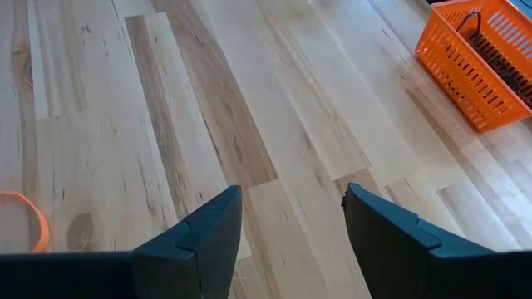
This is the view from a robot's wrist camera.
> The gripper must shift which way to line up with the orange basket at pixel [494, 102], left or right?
My answer: right.
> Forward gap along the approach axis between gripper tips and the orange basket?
6.4 inches or so.
